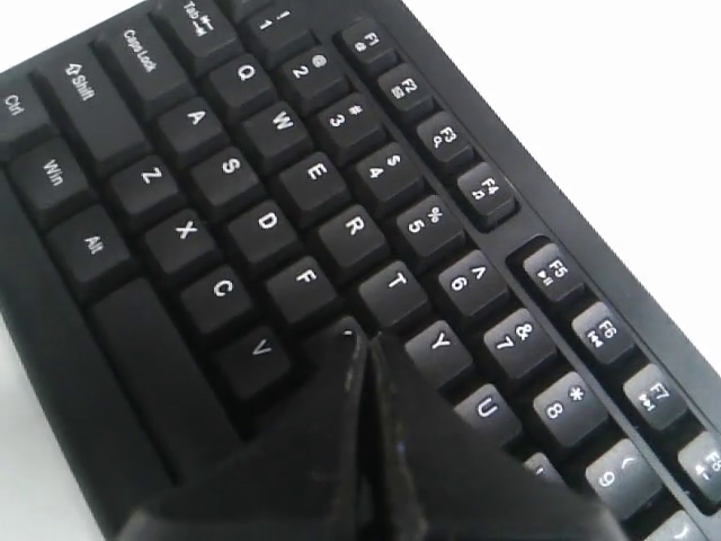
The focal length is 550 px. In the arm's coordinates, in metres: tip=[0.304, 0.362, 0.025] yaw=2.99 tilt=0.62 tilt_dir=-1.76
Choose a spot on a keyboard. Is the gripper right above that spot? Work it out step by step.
Keyboard: at (288, 177)
Spot straight below the gripper: (363, 402)
Gap right in the picture ≈ -0.021 m
Gap up in the picture ≈ 0.058 m
Picture right, in the arm's axes = (cos(yaw), sin(yaw)) = (cos(2.99), sin(2.99)) = (-0.989, 0.151)
Picture up, in the arm's axes = (-sin(yaw), cos(yaw)) = (-0.151, -0.989)
Move = gap right × picture right + gap up × picture up = -0.021 × (-0.989, 0.151) + 0.058 × (-0.151, -0.989) = (0.012, -0.061) m
New position = tip + move = (0.304, 0.362) + (0.012, -0.061) = (0.316, 0.301) m
Length of the move = √(0.012² + (-0.061)²) = 0.062 m
Lined up (within 0.02 m)? 0.062 ≥ 0.02, so no
